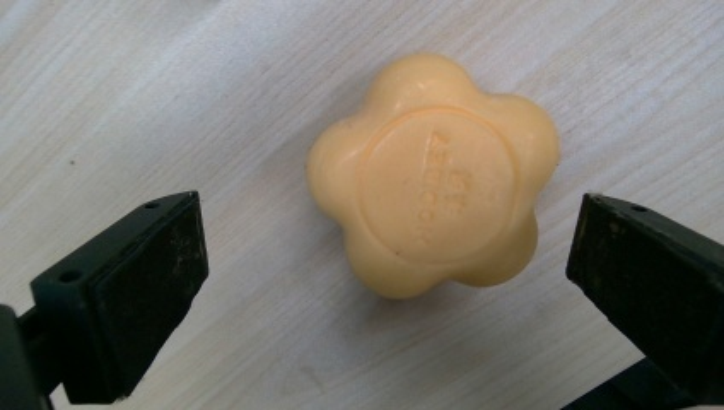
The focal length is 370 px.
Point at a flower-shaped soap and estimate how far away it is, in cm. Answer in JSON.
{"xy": [431, 168], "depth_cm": 8.7}
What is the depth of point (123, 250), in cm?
6.5
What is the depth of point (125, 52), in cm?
12.2
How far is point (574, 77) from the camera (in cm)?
11.8
